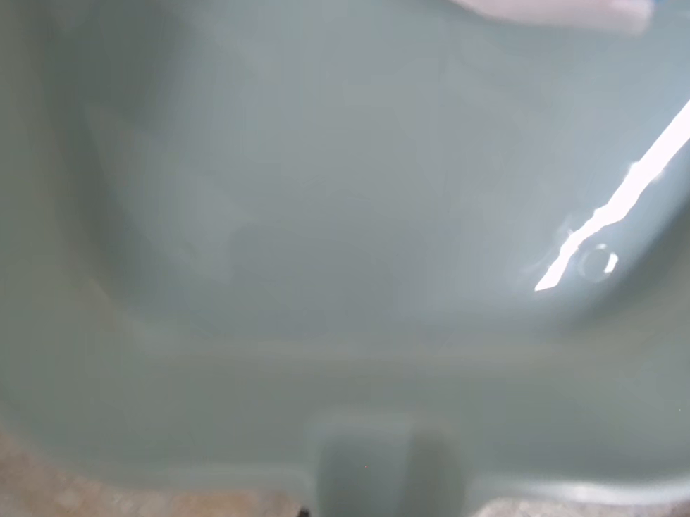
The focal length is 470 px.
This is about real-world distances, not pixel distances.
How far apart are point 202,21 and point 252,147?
0.019 meters

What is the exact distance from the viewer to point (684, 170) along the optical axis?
7.3cm

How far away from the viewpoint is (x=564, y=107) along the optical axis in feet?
0.225

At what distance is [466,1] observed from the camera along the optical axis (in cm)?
6.2

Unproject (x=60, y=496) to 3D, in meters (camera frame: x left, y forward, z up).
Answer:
(0.067, 0.118, -0.053)

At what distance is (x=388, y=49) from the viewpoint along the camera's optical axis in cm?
6.9

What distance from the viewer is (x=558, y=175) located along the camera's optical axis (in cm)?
7.4

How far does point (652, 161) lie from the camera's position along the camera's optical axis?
72 millimetres

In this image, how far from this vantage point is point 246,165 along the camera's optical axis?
0.264ft

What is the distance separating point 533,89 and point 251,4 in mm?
44

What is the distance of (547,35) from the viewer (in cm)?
6.5

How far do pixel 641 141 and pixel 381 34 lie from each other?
0.043 meters

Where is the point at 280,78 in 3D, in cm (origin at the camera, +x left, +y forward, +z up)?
(1.0, 7.4, 2.6)

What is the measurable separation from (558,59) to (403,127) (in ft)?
0.080
